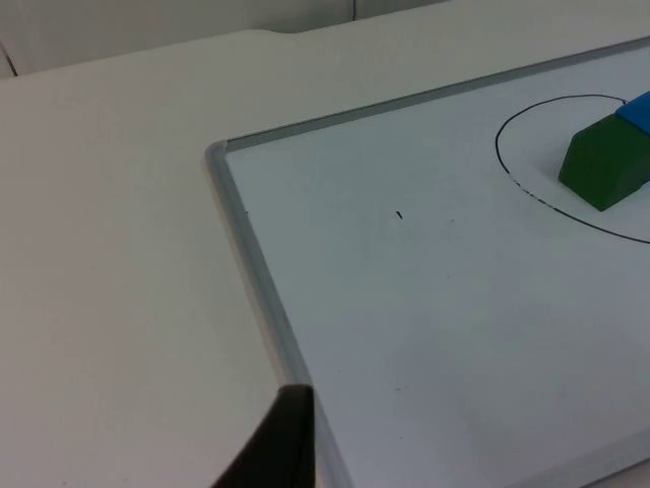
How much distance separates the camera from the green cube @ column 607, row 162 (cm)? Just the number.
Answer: 49.8
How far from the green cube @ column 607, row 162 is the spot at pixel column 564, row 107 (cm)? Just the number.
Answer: 14.4
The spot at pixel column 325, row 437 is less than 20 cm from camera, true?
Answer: Nope
